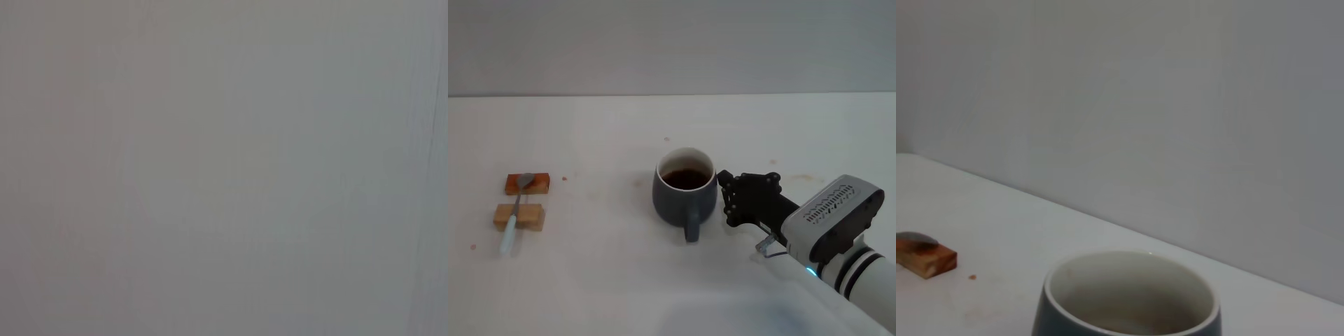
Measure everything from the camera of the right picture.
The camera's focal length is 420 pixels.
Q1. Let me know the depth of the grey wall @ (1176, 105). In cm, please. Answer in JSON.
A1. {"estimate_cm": 43.3}

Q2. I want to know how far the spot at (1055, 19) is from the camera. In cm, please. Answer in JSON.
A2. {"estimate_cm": 50.5}

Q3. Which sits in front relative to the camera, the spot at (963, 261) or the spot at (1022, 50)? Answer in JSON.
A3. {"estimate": "spot at (963, 261)"}

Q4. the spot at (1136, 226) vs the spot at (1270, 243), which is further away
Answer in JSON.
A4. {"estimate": "spot at (1136, 226)"}

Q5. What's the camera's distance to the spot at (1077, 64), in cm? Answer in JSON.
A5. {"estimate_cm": 49.7}

